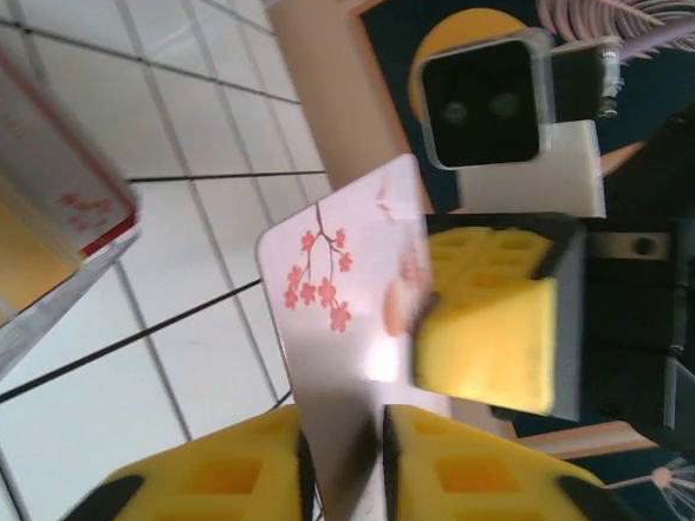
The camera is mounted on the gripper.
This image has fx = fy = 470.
Please tell me whether the point at (476, 201) or the point at (266, 492) is farther from the camera.
[A] the point at (266, 492)
[B] the point at (476, 201)
-> [B] the point at (476, 201)
Is the point at (351, 321) farther from the camera than the point at (25, 503), or is it the other way around?
[A] the point at (25, 503)
[B] the point at (351, 321)
-> [A] the point at (25, 503)
Which one is closer to the lens, the point at (605, 479) or the red-edged card at (44, 147), in this image?
[A] the red-edged card at (44, 147)
[B] the point at (605, 479)
-> [A] the red-edged card at (44, 147)
What distance is the point at (580, 397) from the camera at?
[A] 15.9 cm
[B] 33.1 cm
[C] 23.0 cm
-> [A] 15.9 cm
The point at (510, 89) — depth?
[A] 56.6 cm
[B] 8.2 cm
[C] 29.7 cm
[D] 15.6 cm
-> [D] 15.6 cm
Using depth, how far is the point at (266, 492) from the red-edged card at (44, 147)?
[A] 39.5 cm
[B] 57.7 cm
[C] 27.1 cm
[D] 18.5 cm
-> [D] 18.5 cm
